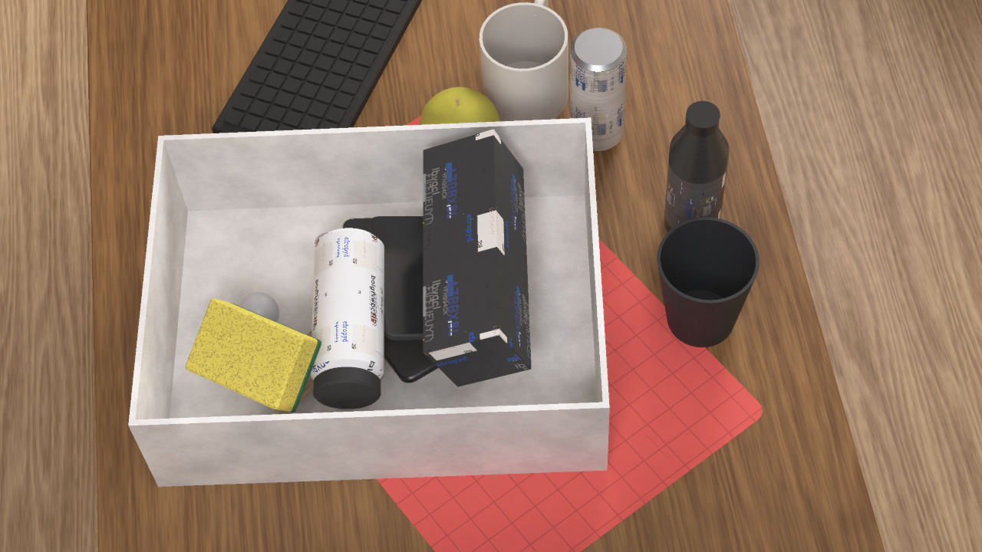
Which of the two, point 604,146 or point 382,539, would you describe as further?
point 604,146

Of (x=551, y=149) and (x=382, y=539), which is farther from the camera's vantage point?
(x=551, y=149)

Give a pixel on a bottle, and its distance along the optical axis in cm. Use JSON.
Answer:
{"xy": [696, 167], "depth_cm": 152.8}

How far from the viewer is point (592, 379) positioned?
5.100 ft

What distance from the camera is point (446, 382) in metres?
1.560

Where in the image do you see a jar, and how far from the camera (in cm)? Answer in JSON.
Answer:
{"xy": [348, 318], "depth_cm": 147.3}

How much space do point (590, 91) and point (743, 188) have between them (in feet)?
0.605

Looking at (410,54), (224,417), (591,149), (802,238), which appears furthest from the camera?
(802,238)

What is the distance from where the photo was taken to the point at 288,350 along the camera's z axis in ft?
4.737

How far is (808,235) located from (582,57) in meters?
0.906

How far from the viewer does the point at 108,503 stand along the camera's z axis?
1.513m

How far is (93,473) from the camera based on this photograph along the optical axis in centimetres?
225.5

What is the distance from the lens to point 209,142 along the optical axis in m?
1.579

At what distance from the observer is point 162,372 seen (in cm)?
152.9

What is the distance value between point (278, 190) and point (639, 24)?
42.4 cm

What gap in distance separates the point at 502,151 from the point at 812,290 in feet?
3.081

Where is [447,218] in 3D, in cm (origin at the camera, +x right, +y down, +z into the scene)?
(-3.8, -5.1, 149.7)

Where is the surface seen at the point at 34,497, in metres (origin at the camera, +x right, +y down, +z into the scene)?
(-0.600, 0.292, 2.240)

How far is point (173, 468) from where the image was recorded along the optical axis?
58.57 inches
